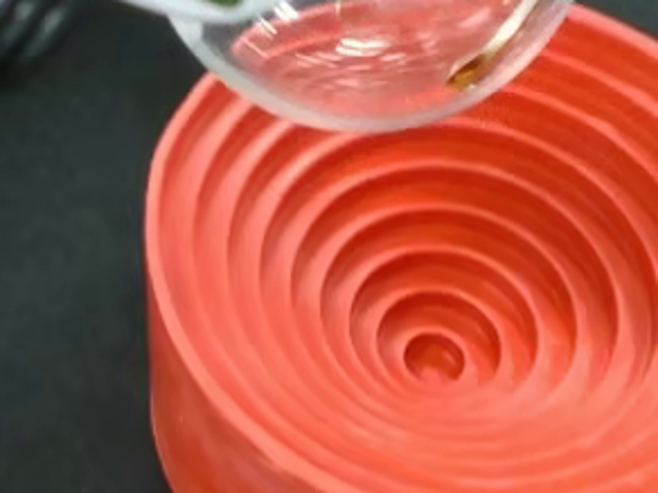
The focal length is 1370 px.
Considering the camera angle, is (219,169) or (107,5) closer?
(219,169)

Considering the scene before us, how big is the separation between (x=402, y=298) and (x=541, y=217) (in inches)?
1.07

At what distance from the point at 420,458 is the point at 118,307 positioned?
0.07m

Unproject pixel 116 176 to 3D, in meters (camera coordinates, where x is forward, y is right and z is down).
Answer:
(0.256, -0.040, -0.013)

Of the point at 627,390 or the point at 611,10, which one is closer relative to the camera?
the point at 627,390

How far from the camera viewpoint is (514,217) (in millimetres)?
230

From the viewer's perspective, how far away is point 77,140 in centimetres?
26.1

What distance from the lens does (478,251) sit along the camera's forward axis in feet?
0.77

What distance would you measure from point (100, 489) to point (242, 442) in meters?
0.05

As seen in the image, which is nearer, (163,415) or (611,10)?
(163,415)

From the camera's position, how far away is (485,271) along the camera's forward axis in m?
0.23

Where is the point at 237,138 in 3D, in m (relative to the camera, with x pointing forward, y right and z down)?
(0.214, -0.014, -0.017)

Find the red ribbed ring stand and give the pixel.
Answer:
(485, 345)

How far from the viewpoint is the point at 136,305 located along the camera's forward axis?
24.2 cm

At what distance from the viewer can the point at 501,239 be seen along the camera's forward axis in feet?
0.76

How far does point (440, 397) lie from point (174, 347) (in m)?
0.06

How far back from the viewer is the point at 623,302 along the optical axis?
8.67 inches

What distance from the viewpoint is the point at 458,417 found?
8.64 inches
